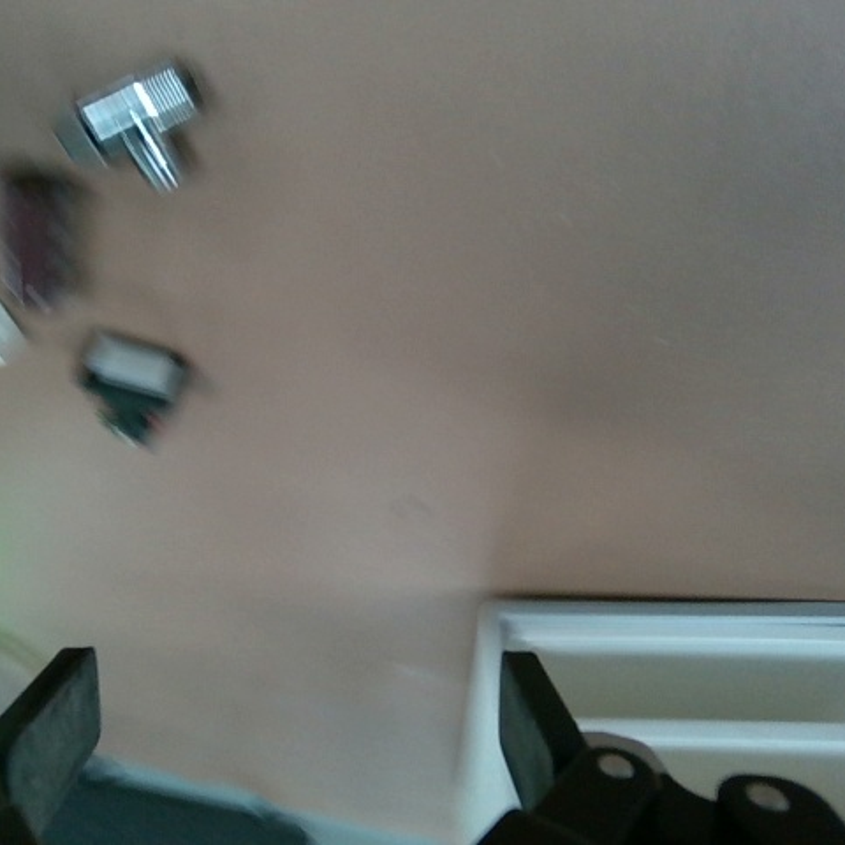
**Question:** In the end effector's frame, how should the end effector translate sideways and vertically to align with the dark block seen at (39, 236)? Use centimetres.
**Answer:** left: 12.3 cm, then up: 13.5 cm

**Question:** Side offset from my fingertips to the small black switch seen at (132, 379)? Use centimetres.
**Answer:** left: 9.6 cm

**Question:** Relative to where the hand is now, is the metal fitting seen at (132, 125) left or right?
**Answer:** left

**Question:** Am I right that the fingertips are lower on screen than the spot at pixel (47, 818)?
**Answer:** no

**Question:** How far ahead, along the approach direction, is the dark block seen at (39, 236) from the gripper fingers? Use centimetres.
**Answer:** 14.6 cm

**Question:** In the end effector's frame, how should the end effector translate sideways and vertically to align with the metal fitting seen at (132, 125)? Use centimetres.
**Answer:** left: 7.2 cm, then up: 17.3 cm

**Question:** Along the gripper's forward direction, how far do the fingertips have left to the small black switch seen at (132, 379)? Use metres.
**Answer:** 0.189 m

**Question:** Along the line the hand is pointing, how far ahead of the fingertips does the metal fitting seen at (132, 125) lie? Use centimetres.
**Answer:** 11.9 cm

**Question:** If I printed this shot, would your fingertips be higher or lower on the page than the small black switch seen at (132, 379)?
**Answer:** lower

